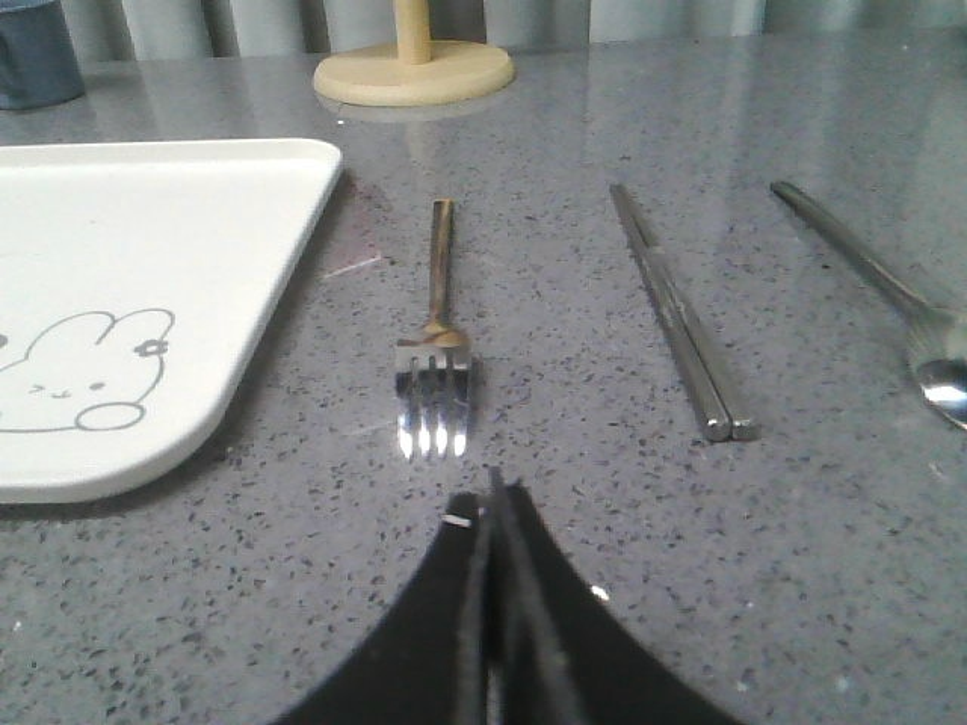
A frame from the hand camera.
In the camera's image, would moving the spoon near <934, 325> straight to the left head it toward the fork near <434, 361>?
(A) yes (B) no
(A)
To tow the spoon near <934, 325> further from the centre of the photo, which side of it should the rope be tied to, right or left?
(A) right (B) left
(A)
If the white plate near <148, 256> were pushed to the left in the image, would it end up nearer the photo's centre?
(A) yes (B) no
(B)
Would shoving the white plate near <148, 256> leftward bring it closer to the middle of the picture?
(A) yes (B) no
(B)
